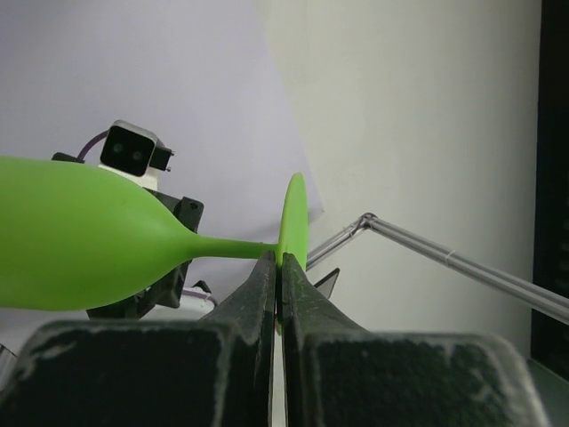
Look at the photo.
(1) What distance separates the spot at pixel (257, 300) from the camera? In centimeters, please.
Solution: 9.2 cm
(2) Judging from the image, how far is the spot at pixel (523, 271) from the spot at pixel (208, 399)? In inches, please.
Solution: 92.0 in
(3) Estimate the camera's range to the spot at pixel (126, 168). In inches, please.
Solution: 13.1 in
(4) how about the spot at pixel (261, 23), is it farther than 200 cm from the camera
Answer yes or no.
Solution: No
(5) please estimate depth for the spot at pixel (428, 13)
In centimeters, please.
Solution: 107.4 cm
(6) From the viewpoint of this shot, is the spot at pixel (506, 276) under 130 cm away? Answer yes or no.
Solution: Yes
